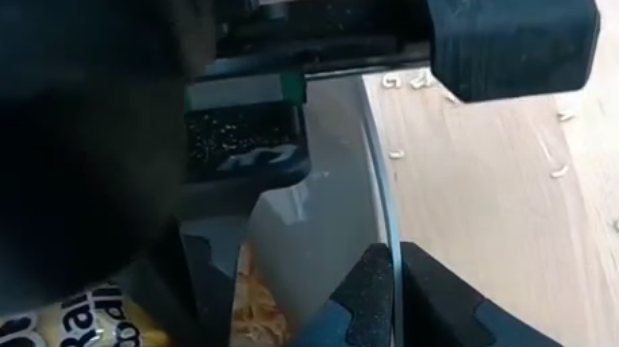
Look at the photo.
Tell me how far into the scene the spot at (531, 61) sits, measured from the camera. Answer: around 8.7 cm
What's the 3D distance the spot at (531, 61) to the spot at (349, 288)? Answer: around 5.9 cm
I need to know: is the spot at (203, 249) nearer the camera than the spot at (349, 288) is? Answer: no
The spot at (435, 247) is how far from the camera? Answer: around 17.4 cm
